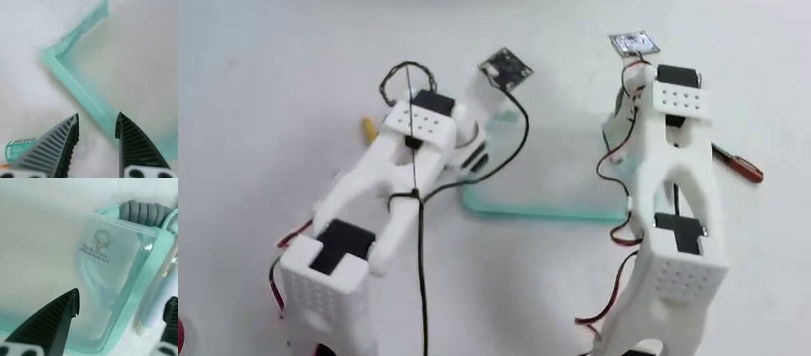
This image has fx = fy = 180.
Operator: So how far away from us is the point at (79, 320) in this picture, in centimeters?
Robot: around 17.5 cm
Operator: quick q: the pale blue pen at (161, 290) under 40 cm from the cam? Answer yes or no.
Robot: yes
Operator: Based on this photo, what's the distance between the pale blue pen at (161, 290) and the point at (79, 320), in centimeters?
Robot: around 8.0 cm
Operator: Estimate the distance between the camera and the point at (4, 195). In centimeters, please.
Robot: around 12.9 cm
